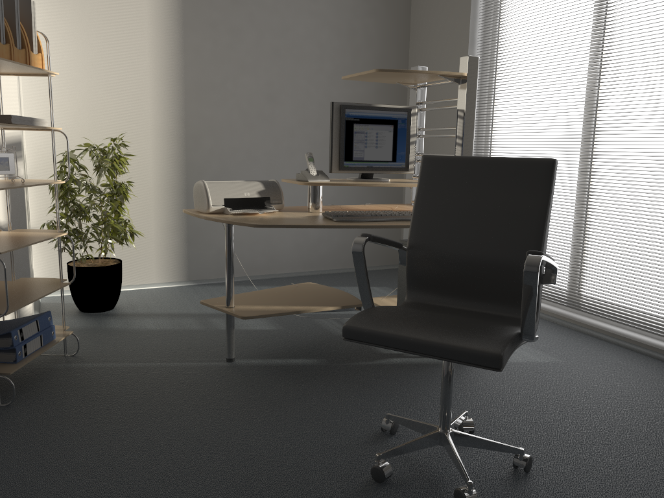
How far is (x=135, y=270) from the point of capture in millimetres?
4277

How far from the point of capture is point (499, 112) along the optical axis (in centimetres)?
431

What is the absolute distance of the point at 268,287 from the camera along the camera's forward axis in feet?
14.5

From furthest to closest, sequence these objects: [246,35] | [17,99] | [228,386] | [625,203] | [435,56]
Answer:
[435,56] → [246,35] → [625,203] → [17,99] → [228,386]

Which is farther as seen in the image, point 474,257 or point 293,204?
point 293,204

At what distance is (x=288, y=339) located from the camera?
127 inches

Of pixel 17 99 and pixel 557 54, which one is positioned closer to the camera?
pixel 17 99

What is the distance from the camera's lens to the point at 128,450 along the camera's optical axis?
2021 millimetres

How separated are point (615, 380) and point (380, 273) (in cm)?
250

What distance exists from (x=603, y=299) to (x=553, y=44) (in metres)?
1.71

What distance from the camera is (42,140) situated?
387 cm

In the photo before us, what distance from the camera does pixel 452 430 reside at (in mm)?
1964

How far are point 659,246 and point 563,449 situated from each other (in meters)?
1.55

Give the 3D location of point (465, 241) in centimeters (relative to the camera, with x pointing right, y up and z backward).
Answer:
(47, 3, -204)

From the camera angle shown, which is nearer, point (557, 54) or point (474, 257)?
point (474, 257)

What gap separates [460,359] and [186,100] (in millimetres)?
3329

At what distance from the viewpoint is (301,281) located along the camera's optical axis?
4.67m

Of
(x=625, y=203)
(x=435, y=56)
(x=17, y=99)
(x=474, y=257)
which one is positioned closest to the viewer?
(x=474, y=257)

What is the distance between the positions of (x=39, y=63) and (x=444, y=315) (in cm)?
211

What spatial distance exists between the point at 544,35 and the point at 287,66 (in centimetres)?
191

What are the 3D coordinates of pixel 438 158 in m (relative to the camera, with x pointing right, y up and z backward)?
(0.40, 0.34, -2.15)

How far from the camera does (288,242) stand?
4.79m

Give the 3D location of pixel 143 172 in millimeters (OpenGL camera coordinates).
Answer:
(-1373, 555, -4191)
